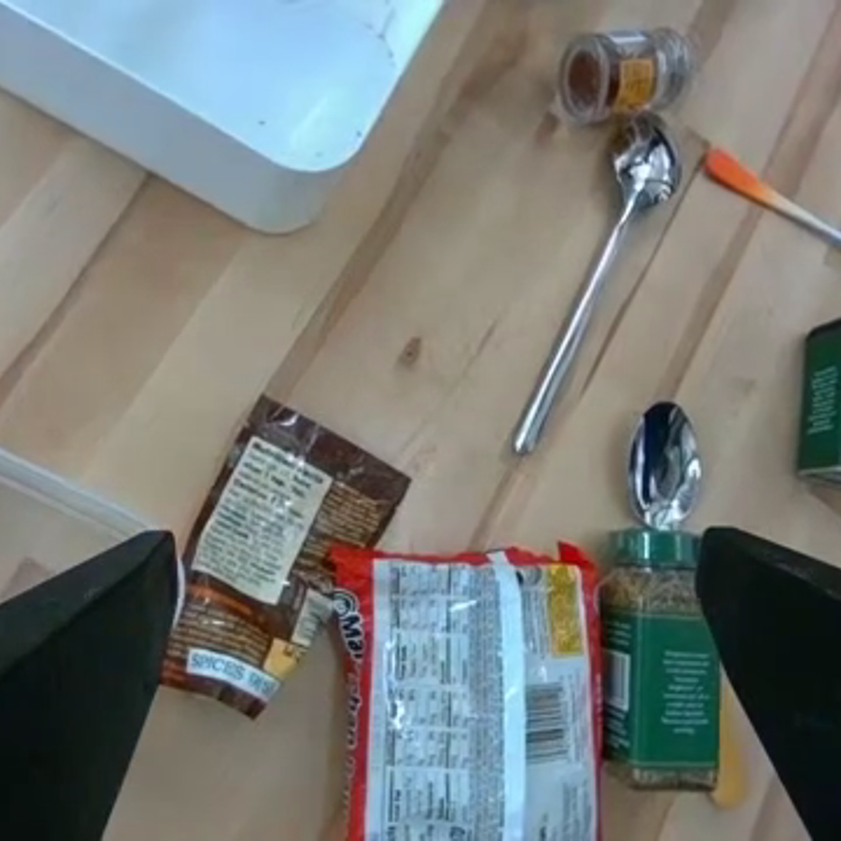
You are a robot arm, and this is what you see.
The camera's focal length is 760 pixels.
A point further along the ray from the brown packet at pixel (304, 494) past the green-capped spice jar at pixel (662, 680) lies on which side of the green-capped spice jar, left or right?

Right.

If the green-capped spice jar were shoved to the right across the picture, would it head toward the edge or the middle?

The edge.

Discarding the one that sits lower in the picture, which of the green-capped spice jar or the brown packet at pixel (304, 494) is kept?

The brown packet.

